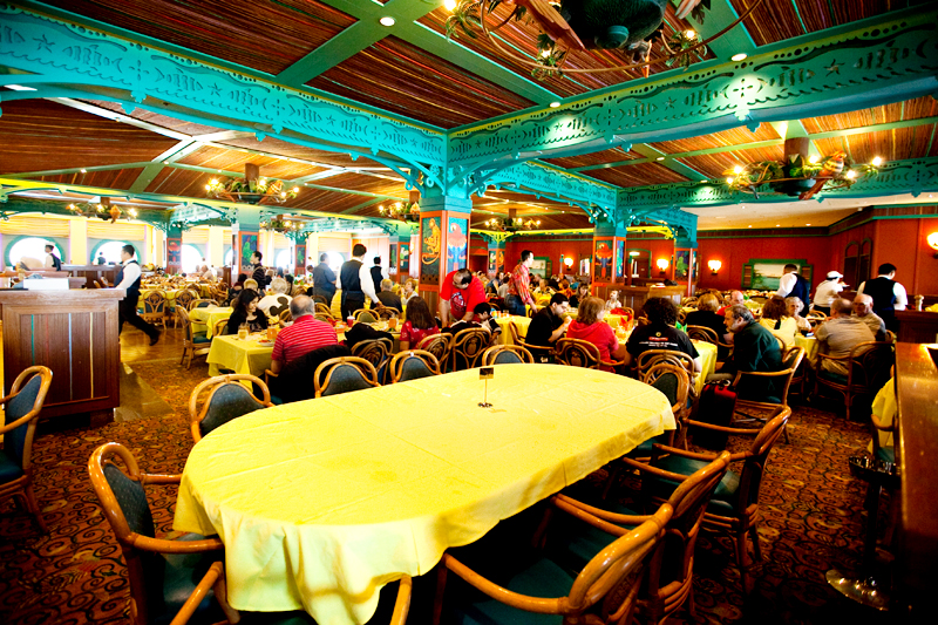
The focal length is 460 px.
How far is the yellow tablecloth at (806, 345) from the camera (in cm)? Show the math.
Opposite edges: (811, 336), (811, 363)
Actual span: about 33.0 cm
Apparent span = 363 - 336 = 27 px
Depth = focal length * actual span / apparent span = 460 * 33.0 / 27 = 562.2 cm
